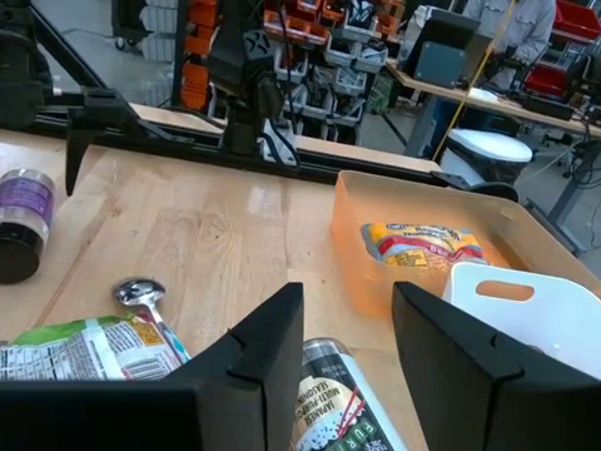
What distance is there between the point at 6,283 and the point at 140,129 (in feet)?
0.933

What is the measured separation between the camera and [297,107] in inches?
85.75

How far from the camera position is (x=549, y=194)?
321.7 cm

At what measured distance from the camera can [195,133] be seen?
1.951ft

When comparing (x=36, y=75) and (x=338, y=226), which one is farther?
(x=338, y=226)

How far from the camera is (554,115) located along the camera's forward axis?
2.140m

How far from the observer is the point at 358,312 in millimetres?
382

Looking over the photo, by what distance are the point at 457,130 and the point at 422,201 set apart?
1753 mm

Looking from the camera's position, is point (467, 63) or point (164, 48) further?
point (164, 48)

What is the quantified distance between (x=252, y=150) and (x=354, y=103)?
5.641ft

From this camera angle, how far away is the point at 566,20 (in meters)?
3.629

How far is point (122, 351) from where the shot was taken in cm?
24.6

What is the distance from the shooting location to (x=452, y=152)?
6.722 ft

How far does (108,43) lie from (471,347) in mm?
4193

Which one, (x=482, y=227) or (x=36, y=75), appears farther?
(x=482, y=227)

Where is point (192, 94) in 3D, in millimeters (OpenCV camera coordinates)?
(-658, -795, 2473)

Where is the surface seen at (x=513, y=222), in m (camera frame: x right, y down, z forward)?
(0.282, -0.004, 0.528)
